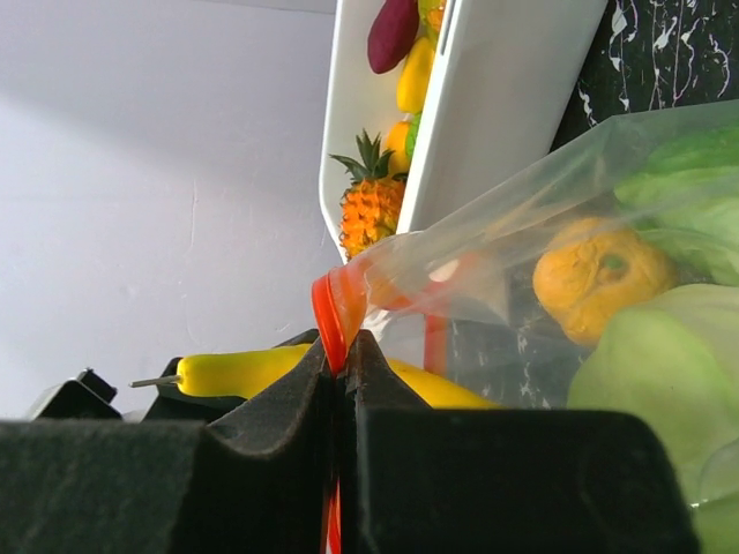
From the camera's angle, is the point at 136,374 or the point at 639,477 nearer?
the point at 639,477

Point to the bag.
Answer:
(619, 150)

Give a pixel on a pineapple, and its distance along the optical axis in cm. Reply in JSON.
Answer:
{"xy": [370, 207], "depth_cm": 54.0}

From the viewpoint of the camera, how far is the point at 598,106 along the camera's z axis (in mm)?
403

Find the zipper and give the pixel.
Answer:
(333, 312)

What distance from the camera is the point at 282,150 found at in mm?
753

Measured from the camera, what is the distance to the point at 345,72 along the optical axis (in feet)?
2.041

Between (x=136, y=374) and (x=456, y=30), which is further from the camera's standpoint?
(x=136, y=374)

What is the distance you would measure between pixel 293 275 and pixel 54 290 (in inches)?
12.38

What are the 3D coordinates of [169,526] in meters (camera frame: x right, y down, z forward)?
(-0.014, 0.018, 0.035)

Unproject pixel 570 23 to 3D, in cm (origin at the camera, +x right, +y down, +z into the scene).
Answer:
(15.2, -19.1, 37.6)

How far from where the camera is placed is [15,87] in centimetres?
65.2

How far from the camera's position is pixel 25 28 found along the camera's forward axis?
25.93 inches

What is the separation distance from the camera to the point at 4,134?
64.4 cm

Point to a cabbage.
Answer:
(710, 381)

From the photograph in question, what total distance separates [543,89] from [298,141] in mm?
439

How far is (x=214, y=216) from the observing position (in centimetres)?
71.7

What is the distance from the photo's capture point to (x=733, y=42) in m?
0.298

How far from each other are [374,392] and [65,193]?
2.324ft

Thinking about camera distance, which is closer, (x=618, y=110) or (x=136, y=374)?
(x=618, y=110)

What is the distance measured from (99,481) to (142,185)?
738mm
